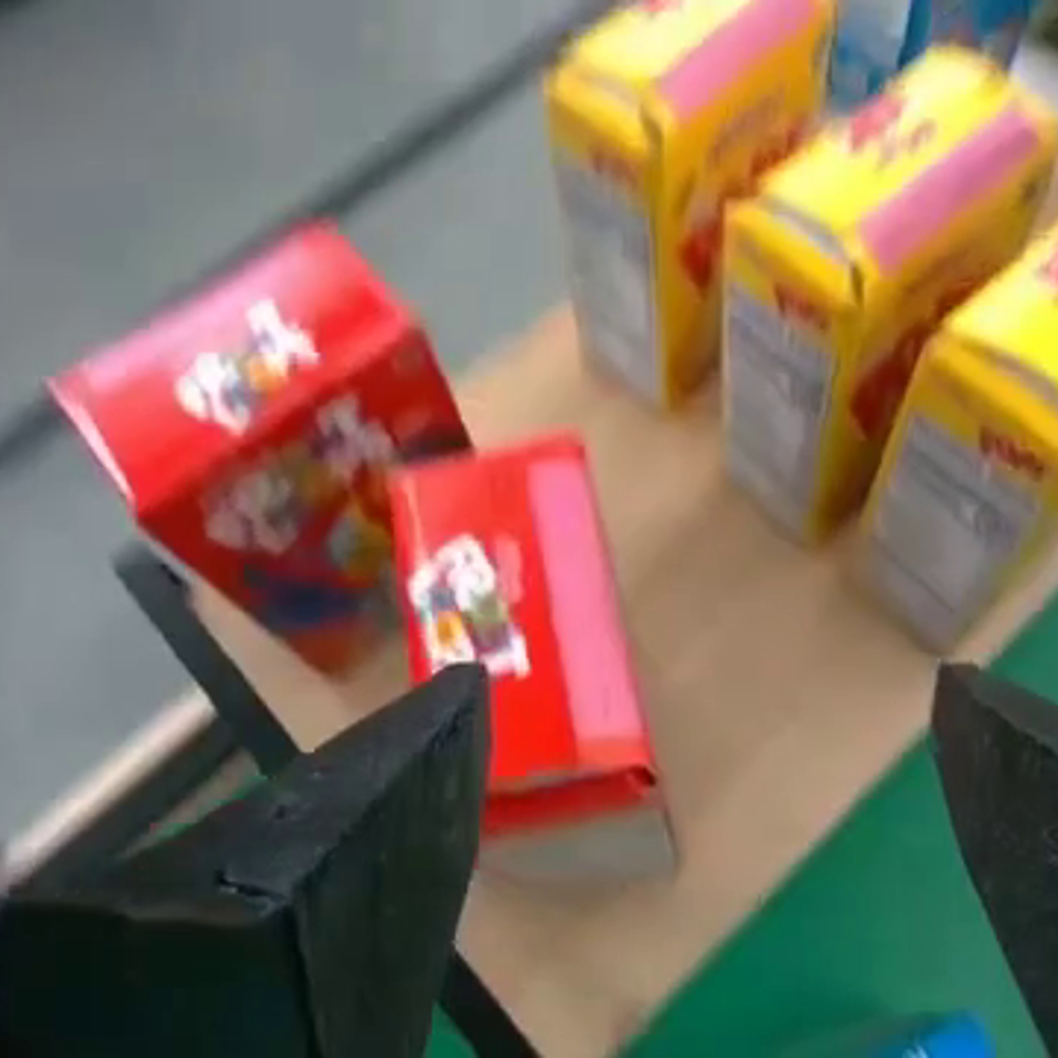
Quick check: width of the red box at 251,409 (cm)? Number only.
7

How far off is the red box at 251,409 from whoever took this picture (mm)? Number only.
197

